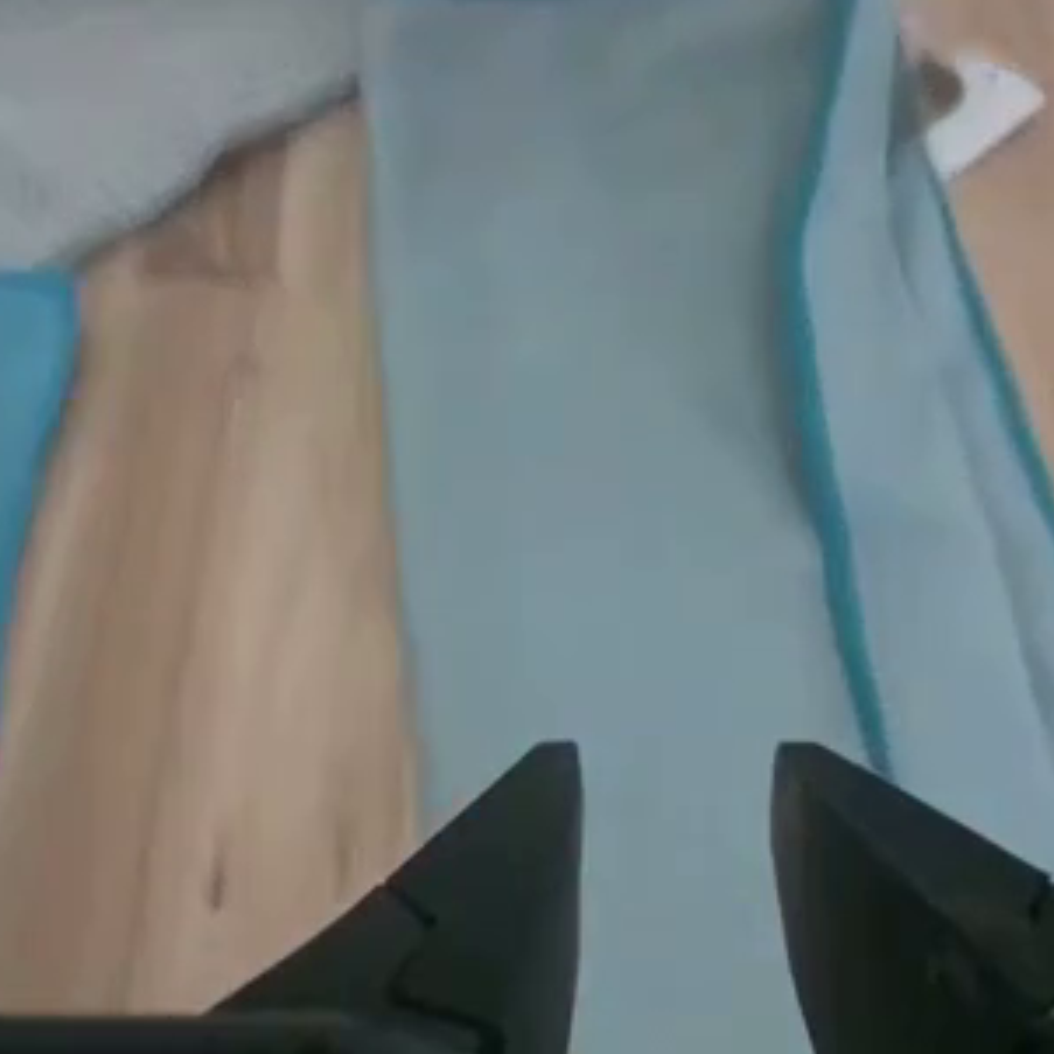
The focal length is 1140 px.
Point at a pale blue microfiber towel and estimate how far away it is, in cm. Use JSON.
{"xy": [740, 562], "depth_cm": 27.0}
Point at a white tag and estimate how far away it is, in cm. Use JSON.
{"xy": [1003, 96], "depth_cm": 33.0}
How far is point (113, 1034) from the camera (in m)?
0.04
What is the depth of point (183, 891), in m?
0.24
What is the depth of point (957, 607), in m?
0.27
